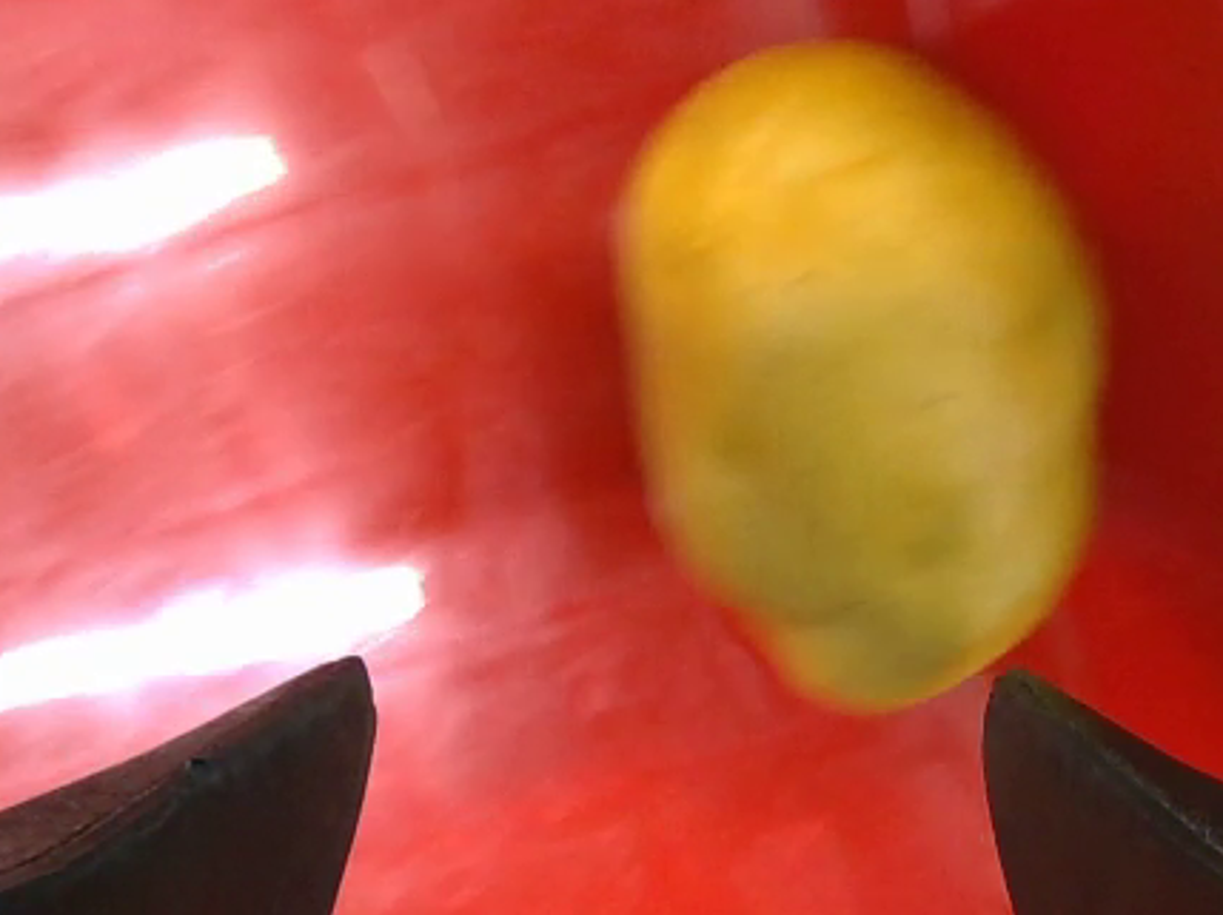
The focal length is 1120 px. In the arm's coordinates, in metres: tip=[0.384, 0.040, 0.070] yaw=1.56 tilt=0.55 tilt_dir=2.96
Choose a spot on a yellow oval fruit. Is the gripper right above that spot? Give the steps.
Yellow oval fruit: pixel (859, 363)
Spot straight below the gripper: (651, 562)
Offset right in the picture ≈ 0.024 m
Offset up in the picture ≈ 0.044 m
Picture right, in the arm's axes = (cos(yaw), sin(yaw)) = (cos(1.56), sin(1.56)) = (0.011, 1.000)
Picture up, in the arm's axes = (-sin(yaw), cos(yaw)) = (-1.000, 0.011)
Move = offset right · picture right + offset up · picture up = 0.024 · (0.011, 1.000) + 0.044 · (-1.000, 0.011) = (-0.044, 0.024) m
Goal = tip + move = (0.384, 0.040) + (-0.044, 0.024) = (0.340, 0.064) m
Distance to move = √((-0.044)² + 0.024²) = 0.050 m
Lined up (within 0.02 m)? 0.050 ≥ 0.02, so no
